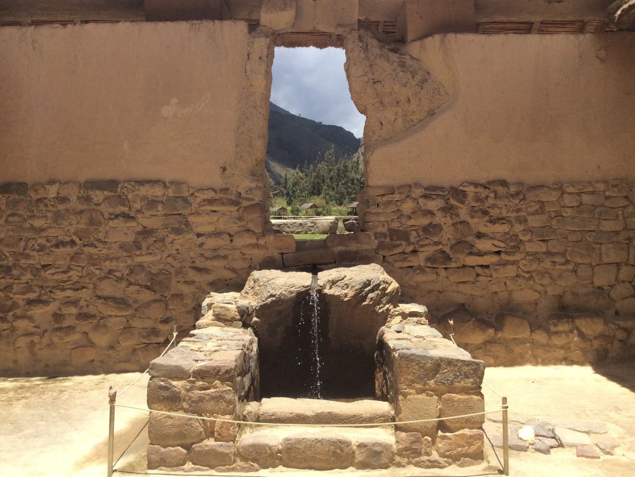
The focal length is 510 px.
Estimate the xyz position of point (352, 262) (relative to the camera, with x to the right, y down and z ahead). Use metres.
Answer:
(0.35, 0.24, 5.13)

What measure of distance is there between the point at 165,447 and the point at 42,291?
9.05 ft

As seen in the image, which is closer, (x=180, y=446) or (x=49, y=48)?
(x=180, y=446)

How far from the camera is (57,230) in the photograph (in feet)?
16.5

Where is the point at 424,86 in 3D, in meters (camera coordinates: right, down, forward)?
(1.10, -1.56, 5.25)

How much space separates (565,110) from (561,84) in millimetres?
269

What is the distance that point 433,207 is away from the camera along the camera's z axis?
511 centimetres

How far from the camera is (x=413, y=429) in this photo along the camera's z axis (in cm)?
312

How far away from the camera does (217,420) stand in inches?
118

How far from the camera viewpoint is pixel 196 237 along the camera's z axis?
504 cm

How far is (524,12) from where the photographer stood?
17.9ft

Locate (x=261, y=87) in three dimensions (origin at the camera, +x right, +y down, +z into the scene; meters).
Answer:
(-0.56, -1.52, 5.12)

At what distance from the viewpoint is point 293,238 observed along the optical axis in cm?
506

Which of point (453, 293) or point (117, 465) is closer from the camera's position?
point (117, 465)

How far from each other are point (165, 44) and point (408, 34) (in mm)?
2491

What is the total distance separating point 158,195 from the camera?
5.05 metres

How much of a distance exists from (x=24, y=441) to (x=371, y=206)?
352cm

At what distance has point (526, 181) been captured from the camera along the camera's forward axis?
514 cm

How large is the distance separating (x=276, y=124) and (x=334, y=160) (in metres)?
14.3

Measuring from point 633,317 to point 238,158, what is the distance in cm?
427

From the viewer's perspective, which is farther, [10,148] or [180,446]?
[10,148]
